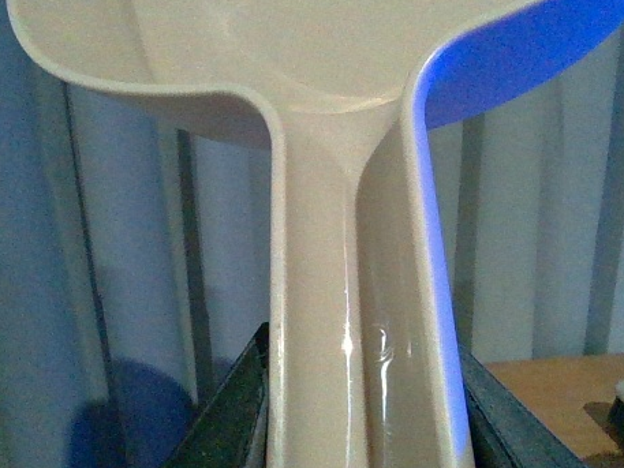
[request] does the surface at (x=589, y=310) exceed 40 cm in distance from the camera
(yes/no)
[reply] Yes
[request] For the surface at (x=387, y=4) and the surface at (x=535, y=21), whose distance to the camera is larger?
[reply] The surface at (x=387, y=4).
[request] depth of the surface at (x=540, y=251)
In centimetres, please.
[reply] 68.0 cm or so.
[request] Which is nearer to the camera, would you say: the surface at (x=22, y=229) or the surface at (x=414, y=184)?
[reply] It looks like the surface at (x=414, y=184) is nearer.
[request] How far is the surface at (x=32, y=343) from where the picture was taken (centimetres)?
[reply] Close to 61.9 cm.
